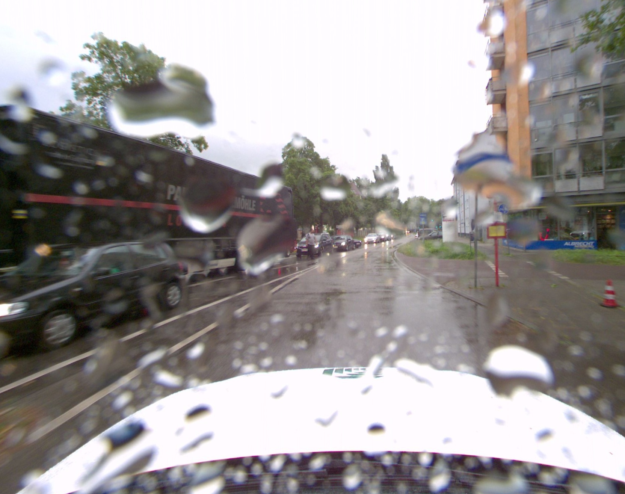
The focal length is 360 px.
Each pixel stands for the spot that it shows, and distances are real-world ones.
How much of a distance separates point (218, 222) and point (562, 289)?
36.3ft

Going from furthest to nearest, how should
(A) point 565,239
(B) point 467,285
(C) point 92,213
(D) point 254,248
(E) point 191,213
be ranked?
(A) point 565,239, (D) point 254,248, (E) point 191,213, (B) point 467,285, (C) point 92,213

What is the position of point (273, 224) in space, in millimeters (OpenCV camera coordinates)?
(-1805, -1060, 17766)

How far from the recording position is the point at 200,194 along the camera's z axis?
41.1 ft

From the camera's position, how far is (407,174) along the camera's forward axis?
9.68 m

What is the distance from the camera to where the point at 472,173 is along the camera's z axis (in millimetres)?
9106

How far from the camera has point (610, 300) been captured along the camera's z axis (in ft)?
21.9

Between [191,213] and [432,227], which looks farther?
[191,213]

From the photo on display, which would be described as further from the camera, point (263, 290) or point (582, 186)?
point (582, 186)

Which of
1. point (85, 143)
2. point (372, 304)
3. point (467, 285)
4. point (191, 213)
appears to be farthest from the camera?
point (191, 213)

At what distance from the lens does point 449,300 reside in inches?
370

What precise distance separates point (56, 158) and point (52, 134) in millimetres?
480

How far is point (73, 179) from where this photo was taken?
8221 mm

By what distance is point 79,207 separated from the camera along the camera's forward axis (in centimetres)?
820

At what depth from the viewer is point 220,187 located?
13.3 meters

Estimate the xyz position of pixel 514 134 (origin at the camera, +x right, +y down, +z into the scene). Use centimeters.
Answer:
(507, -278, 857)

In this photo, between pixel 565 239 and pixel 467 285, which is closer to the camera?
pixel 467 285

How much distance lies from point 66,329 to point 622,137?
23.3 metres

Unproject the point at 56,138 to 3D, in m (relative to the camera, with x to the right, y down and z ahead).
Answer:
(-5.21, -2.22, 7.92)

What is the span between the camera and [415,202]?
9.66 metres

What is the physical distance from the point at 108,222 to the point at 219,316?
4136mm

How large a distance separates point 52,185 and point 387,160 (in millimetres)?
7533

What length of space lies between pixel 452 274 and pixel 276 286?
4.79 m
